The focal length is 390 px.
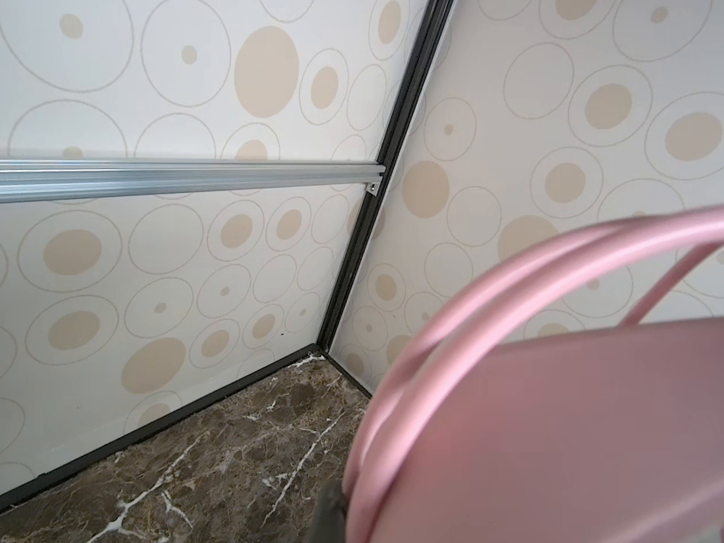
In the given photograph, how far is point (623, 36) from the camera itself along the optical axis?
55.8 cm

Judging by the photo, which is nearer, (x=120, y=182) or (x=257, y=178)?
(x=120, y=182)

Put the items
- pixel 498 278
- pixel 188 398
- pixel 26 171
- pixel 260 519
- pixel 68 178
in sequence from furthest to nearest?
pixel 188 398
pixel 260 519
pixel 68 178
pixel 26 171
pixel 498 278

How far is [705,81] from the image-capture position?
0.52 meters

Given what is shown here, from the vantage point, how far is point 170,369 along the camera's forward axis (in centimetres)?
65.8

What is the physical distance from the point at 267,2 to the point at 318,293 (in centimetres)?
55.2

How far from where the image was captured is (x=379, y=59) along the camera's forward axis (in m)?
0.67

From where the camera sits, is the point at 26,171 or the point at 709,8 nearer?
the point at 26,171

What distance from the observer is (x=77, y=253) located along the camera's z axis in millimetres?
449

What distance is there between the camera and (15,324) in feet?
1.43

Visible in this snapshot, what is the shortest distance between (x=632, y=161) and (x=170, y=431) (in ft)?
2.71

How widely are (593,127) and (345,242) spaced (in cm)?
49.8

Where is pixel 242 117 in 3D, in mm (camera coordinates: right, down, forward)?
(-161, -192, 521)

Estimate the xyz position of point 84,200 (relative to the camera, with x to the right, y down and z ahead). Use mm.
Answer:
(-308, -74, 425)

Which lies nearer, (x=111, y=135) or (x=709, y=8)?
(x=111, y=135)

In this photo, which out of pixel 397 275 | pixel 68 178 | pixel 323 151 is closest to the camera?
pixel 68 178

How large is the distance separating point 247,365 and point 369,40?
622 mm

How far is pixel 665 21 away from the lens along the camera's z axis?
52.8 centimetres

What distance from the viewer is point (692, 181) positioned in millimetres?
538

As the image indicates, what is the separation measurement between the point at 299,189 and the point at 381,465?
2.095 ft

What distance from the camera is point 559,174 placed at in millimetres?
635

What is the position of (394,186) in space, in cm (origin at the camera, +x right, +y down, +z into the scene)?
(6.7, -16.7, 82.5)

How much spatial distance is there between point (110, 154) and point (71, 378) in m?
0.31
